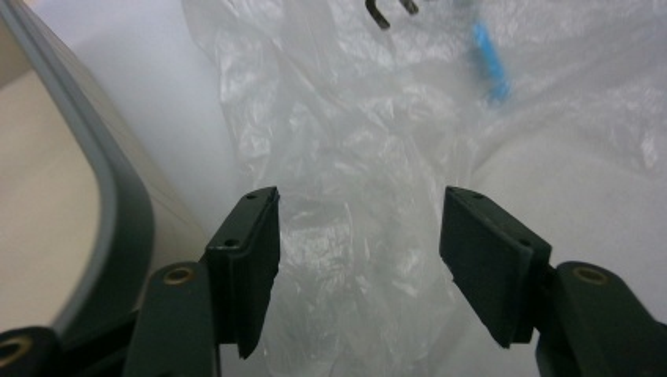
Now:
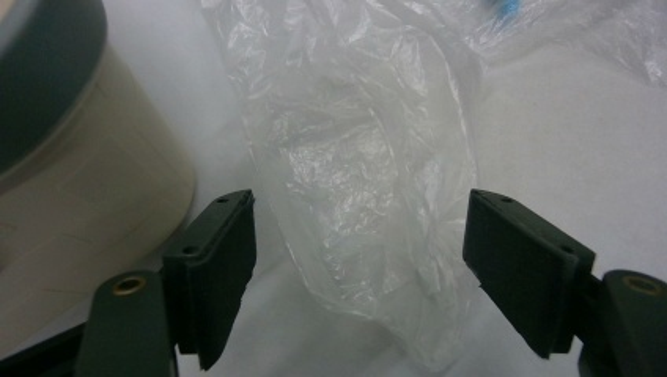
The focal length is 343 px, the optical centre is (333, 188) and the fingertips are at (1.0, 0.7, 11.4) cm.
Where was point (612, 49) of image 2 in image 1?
[606, 132]
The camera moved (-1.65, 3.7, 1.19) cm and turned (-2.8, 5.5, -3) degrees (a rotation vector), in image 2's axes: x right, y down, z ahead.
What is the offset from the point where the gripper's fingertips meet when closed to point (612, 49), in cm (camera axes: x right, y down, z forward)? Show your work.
Match in image 1: (606, 132)
Lens distortion: small
Without the rotation = (606, 132) rotated by (2.8, -5.5, 3) degrees = (560, 132)
Shift in y = 132 - 49 = 83 px
Pixels from centre = 132 - 188 = -56 px
Depth = (focal length * move down - pixels from centre * move ahead) / shift = (343 * 3.7 - (-56) * 1.19) / 83 = (1269.1 - (-66.64)) / 83 = 1335.74 / 83 = 16.1 cm
Right of the camera ~ 13.3 cm
Down from the camera ~ -6.6 cm
From the fingertips = (right, down, depth) - fingertips = (13.3, -6.6, 16.1) - (1.0, 0.7, 11.4) = (12.3, -7.3, 4.7) cm
Is that point where the fingertips would close? no
